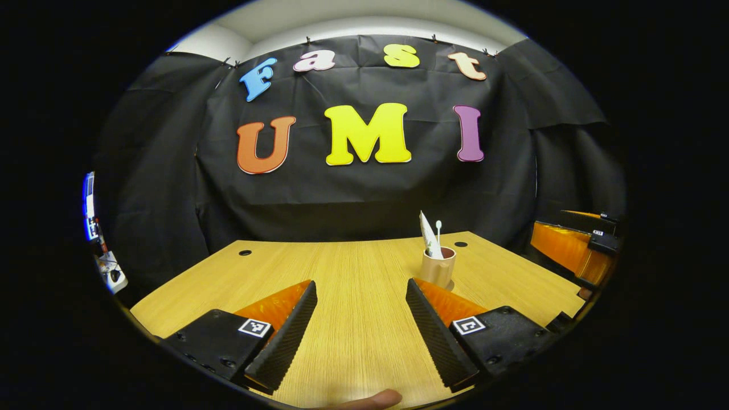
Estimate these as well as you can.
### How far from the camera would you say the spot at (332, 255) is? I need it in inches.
25.0

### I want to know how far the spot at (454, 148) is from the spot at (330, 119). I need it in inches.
22.6

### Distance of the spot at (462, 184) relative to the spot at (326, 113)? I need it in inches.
28.3

